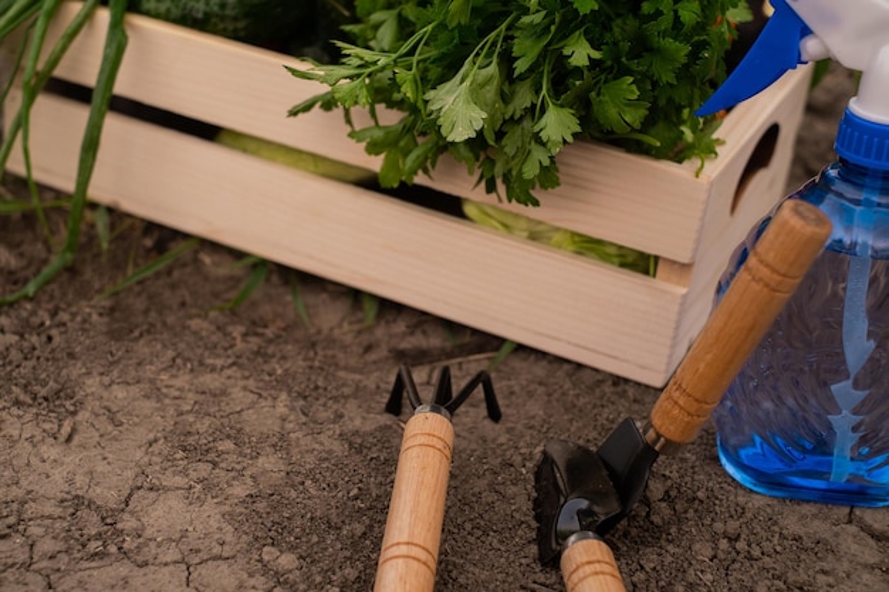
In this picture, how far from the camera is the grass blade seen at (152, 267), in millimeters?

1004 mm.

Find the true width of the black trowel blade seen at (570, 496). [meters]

0.040 m.

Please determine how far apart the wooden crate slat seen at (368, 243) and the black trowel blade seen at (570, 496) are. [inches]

8.8 in.

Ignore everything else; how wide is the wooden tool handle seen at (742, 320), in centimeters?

2.2 cm.

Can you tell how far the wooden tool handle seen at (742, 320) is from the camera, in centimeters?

72.9 cm.

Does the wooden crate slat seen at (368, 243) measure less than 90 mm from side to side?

Yes.

